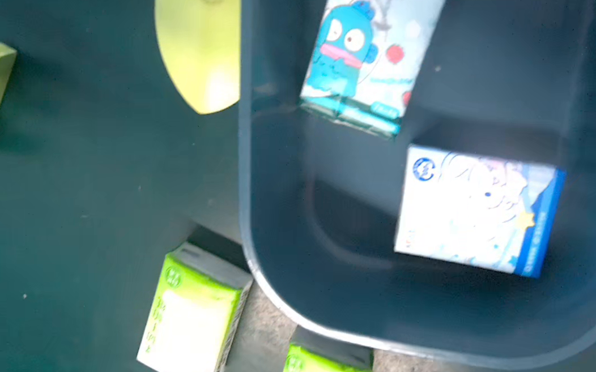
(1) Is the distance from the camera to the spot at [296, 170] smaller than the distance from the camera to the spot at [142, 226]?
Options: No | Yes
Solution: Yes
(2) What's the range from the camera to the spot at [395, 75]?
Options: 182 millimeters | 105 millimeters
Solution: 182 millimeters
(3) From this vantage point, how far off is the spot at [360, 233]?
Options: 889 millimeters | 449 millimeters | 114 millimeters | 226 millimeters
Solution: 226 millimeters
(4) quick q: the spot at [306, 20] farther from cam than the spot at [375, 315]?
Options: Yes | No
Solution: Yes
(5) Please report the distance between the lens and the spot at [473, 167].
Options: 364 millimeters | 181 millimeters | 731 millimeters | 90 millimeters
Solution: 181 millimeters
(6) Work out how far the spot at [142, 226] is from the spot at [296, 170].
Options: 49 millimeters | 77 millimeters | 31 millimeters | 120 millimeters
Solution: 120 millimeters
